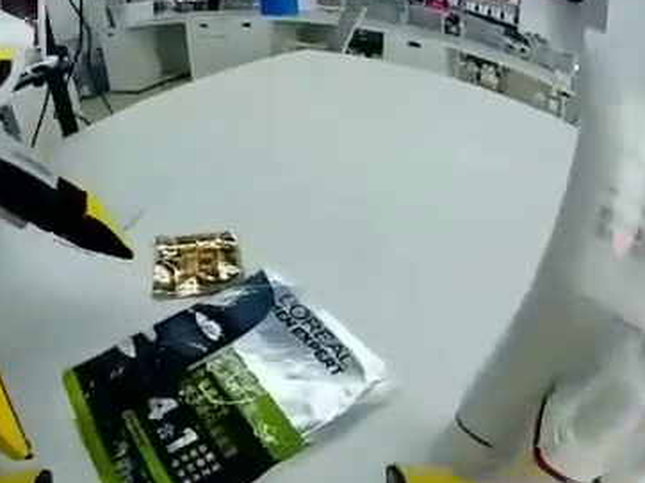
Say how far the dark sachet seen at (216, 396) is from the point at (175, 305).
A) 2.9 in
B) 1.4 in
C) 0.7 in
Answer: A
Would you say the dark sachet seen at (216, 396) is behind the point at (25, 250), depth-wise, from the camera's view?
A) Yes
B) No
Answer: B
depth of the point at (175, 305)
A) 19.0 in
B) 41.2 in
C) 89.4 in
D) 8.7 in
Answer: D
What's nearer the camera in this picture, the point at (416, 232) or the point at (79, 307)?
A) the point at (416, 232)
B) the point at (79, 307)
Answer: B
What distance separates the point at (111, 107) from the camera?
A) 110.7 in
B) 221.7 in
Answer: A
Roughly how far is the point at (79, 307) from the point at (111, 107) in the actual scene?
A) 130.7 in
B) 73.6 in
C) 232.1 in
D) 412.1 in
Answer: A
3.6 in — is the point at (469, 428) closer than that to the camera?
A) Yes
B) No
Answer: B
Give the depth of the point at (248, 207) relative to the camera.
A) 2.5 in
B) 7.4 in
C) 12.5 in
D) 4.3 in
Answer: C
